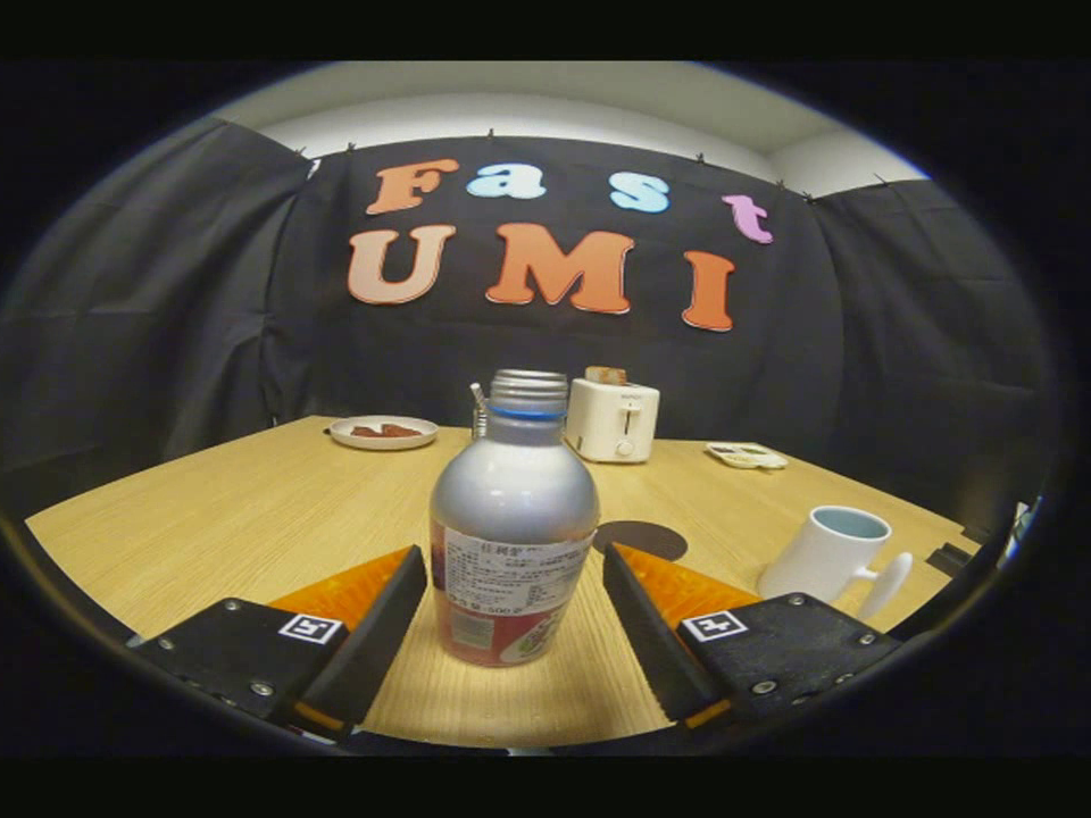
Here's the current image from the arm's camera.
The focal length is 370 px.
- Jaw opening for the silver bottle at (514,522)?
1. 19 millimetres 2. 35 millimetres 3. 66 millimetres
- 3.
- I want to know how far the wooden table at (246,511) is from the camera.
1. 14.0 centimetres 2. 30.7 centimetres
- 2.
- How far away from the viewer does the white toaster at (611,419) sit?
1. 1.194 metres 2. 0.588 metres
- 2.
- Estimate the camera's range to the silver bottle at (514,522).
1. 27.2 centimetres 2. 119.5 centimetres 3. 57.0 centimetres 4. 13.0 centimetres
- 4.
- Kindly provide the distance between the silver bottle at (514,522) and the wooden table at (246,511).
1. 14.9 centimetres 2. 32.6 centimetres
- 2.
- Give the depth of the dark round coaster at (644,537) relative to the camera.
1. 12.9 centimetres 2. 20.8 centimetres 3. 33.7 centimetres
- 3.
